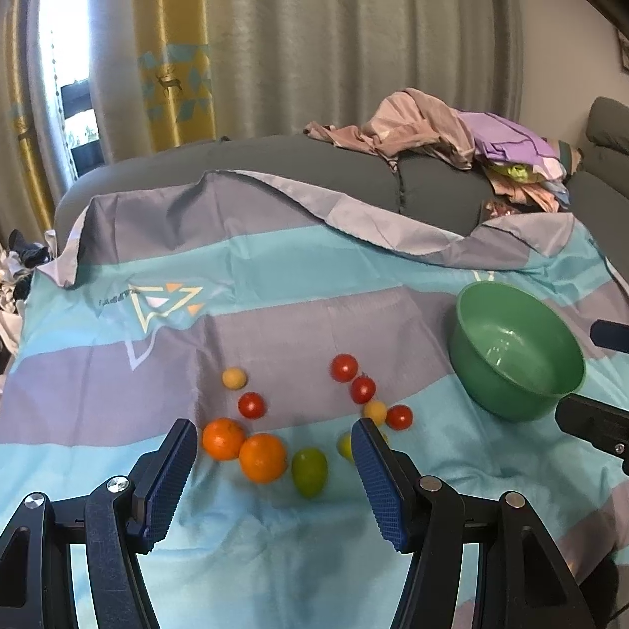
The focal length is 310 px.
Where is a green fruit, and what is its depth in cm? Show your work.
Position in the image: (309, 471)
Endpoints: (291, 475), (328, 470)
Size in pixels = sqrt((328 - 291)^2 + (475 - 470)^2) = 37 px
Real size: about 3.2 cm
Depth = focal length * real size / size in pixels = 310 * 3.2 / 37 = 26.8 cm
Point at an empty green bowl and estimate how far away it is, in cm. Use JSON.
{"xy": [504, 391], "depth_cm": 24.8}
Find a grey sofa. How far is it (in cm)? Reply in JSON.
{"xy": [329, 166], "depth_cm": 54.5}
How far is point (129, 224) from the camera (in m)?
0.517
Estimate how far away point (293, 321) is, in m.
0.396
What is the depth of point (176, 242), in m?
0.559
